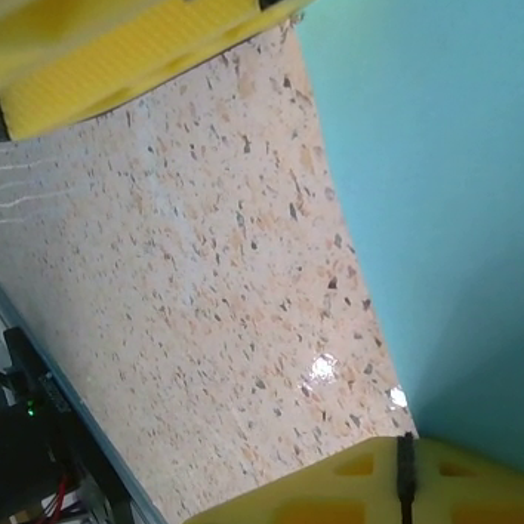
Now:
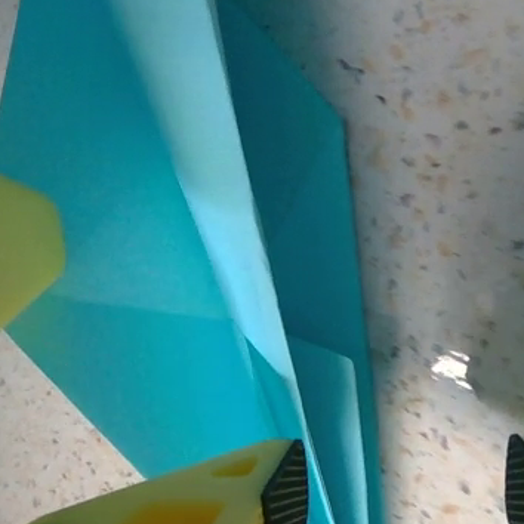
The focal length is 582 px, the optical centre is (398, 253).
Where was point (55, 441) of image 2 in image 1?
[129, 317]
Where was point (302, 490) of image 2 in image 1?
on the gripper
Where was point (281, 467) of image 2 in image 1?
on the gripper
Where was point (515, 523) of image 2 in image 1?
on the gripper
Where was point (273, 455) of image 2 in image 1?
on the gripper
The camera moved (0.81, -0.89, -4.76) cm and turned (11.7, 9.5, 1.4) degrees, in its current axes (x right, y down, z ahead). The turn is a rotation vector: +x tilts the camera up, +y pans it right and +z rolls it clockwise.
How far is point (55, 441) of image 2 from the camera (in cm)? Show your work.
Match in image 1: (129, 317)
Lens distortion: small
Corrected for the turn = (129, 317) rotated by (-11.7, -9.5, -1.4) degrees = (-13, 464)
Shift in x = -13 - 55 = -68 px
Pixels from centre = -13 - 398 = -411 px
Depth = (focal length * move right - pixels from centre * move ahead) / shift = (582 * 0.81 - (-411) * (-4.76)) / (-68) = (471.42 - 1956.36) / (-68) = -1484.94 / (-68) = 21.8 cm
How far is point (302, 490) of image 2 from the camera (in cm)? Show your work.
Match in image 1: it moves with the camera, so can't triangulate
Estimated depth ~ 9.1 cm
